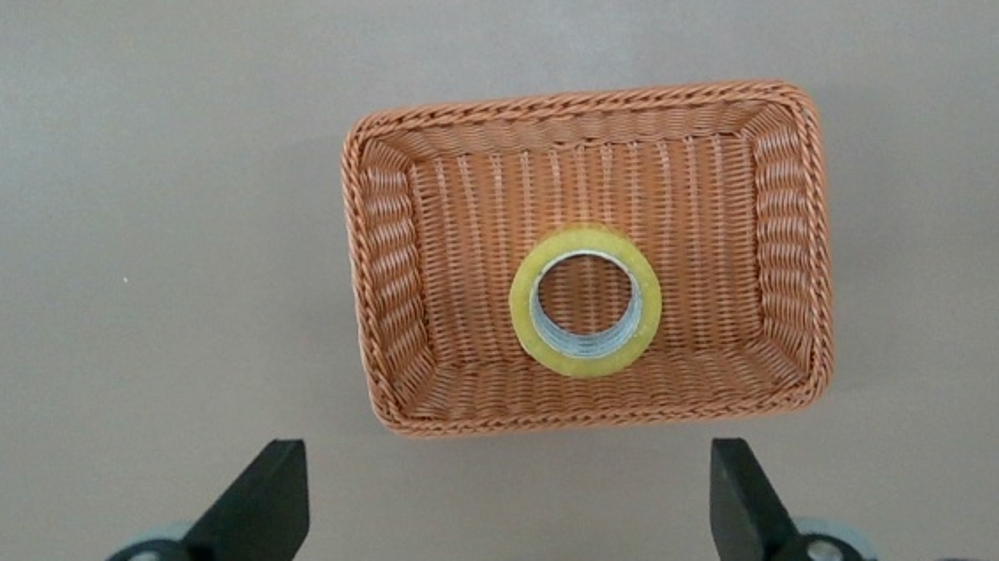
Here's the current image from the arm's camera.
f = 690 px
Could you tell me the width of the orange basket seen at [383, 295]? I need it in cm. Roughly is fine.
33

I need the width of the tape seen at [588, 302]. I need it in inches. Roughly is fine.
4

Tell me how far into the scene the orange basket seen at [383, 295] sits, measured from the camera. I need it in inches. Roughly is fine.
20

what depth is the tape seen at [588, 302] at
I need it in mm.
550

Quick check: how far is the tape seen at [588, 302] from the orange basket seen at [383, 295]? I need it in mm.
161

